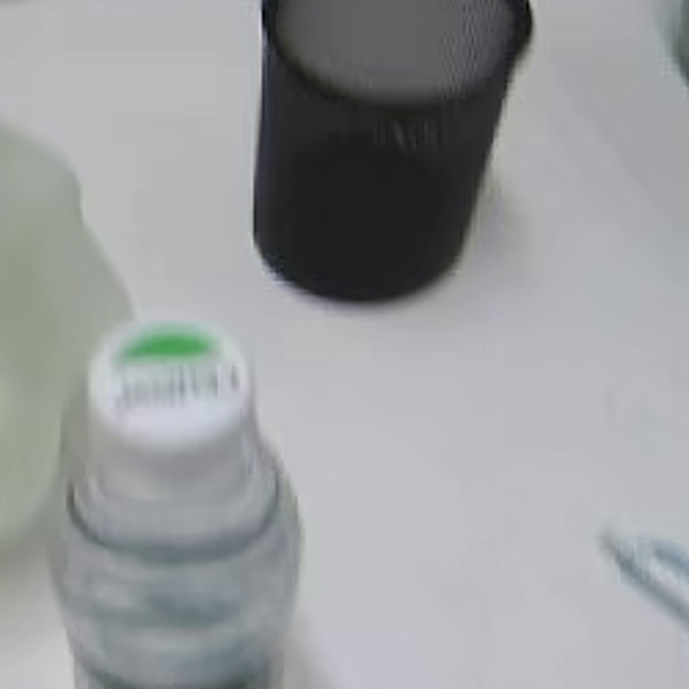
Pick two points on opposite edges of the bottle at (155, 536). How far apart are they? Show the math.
Real span ~ 5.3 cm
Endpoints: (53, 536), (299, 536)
Apparent span = 299 - 53 = 246 px
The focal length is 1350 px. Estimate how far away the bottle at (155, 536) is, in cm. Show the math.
Depth = focal length * real span / apparent span = 1350 * 5.3 / 246 = 29.1 cm
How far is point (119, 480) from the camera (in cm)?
26.1
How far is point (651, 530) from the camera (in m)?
0.431
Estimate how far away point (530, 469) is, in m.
0.441
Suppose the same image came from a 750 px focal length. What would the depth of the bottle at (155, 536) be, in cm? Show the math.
Depth = focal length * real span / apparent span = 750 * 5.3 / 246 = 16.2 cm
